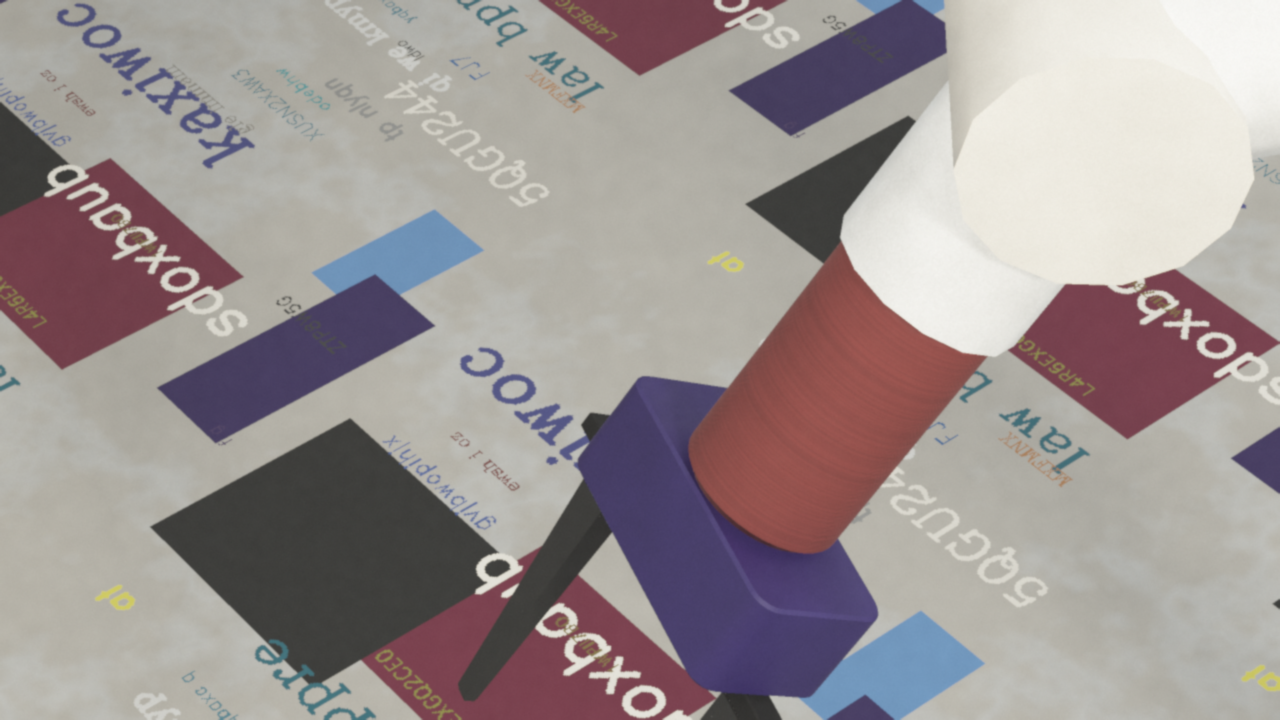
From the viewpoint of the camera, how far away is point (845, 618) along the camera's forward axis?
2.848 feet

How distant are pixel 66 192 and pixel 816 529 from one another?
72.6cm

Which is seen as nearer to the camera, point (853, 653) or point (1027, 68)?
point (1027, 68)

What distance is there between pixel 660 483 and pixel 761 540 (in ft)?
0.109

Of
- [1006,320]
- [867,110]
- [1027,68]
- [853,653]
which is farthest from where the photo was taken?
[867,110]

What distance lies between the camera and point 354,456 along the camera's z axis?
1391 mm

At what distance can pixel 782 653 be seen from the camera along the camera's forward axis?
0.867 metres

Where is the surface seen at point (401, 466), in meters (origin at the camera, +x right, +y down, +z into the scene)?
(-0.098, 0.044, 1.387)

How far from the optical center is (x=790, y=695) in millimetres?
884

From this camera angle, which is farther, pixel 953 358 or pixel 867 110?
pixel 867 110

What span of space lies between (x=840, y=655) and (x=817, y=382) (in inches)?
3.16

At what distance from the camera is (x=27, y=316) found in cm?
145.5

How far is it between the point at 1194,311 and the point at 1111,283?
0.659m

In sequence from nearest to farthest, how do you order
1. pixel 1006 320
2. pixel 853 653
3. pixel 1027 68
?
1. pixel 1027 68
2. pixel 1006 320
3. pixel 853 653

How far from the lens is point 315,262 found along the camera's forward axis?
4.859ft

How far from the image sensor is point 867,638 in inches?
51.84

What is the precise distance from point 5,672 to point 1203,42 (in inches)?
26.59

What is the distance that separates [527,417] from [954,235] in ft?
2.001

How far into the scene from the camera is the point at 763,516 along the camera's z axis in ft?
2.831

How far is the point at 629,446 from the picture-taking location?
2.935 ft

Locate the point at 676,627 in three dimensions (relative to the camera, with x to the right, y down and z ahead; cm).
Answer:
(0.9, 6.9, 87.2)

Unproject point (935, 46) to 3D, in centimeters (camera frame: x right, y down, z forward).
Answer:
(14.0, -14.8, 159.6)

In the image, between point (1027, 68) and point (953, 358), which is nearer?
point (1027, 68)
